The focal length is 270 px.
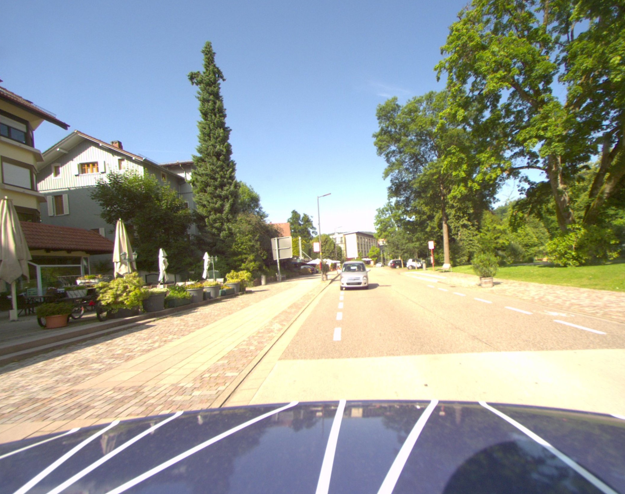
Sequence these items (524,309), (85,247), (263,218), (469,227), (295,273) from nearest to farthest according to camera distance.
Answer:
(524,309)
(85,247)
(295,273)
(263,218)
(469,227)

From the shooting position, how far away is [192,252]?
23.4 metres

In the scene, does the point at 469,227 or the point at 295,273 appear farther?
the point at 469,227

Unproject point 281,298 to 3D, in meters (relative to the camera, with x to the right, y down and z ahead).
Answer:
(-1.47, 2.67, 14.06)

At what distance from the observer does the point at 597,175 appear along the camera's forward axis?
609 inches

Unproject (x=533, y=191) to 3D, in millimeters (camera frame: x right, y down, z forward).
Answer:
(16695, -4183, 18899)

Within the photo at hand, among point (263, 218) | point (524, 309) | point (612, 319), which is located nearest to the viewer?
point (612, 319)

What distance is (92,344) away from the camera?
281 inches

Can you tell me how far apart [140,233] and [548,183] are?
1224 inches

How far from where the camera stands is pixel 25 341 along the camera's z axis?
7.16m

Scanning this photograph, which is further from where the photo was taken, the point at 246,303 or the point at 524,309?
the point at 246,303

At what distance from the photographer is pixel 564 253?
14304mm

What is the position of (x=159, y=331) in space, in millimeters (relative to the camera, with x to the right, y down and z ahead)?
(-4293, 2440, 8185)

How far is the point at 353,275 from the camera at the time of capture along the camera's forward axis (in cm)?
1554

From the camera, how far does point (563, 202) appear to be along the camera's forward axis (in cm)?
1523

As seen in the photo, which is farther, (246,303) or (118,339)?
(246,303)

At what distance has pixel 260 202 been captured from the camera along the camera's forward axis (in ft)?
132

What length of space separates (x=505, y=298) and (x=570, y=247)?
8916mm

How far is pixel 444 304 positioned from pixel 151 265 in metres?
22.1

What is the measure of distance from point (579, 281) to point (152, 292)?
56.8 feet

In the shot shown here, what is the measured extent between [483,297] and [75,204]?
32.2 meters

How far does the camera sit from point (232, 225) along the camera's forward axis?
22.3m

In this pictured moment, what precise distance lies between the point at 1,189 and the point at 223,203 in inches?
481
